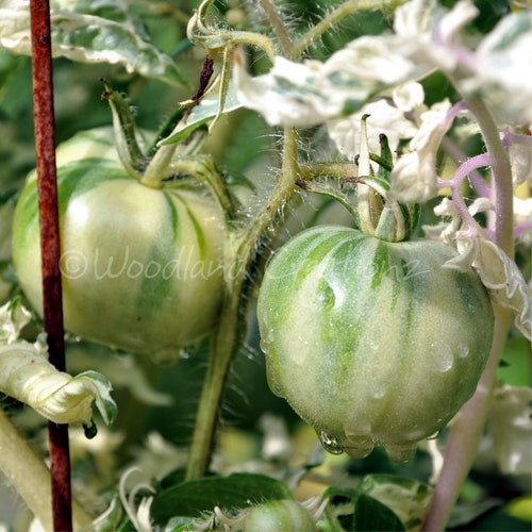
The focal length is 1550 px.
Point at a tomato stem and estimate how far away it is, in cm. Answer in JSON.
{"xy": [484, 388], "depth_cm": 39.0}
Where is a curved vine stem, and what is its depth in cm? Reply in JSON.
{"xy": [234, 310], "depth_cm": 39.6}
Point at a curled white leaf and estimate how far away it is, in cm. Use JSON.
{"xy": [421, 159], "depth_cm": 31.8}
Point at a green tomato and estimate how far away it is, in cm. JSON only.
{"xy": [372, 336], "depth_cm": 32.3}
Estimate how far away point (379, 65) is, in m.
0.280
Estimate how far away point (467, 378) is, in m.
0.332
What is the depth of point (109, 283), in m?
0.384
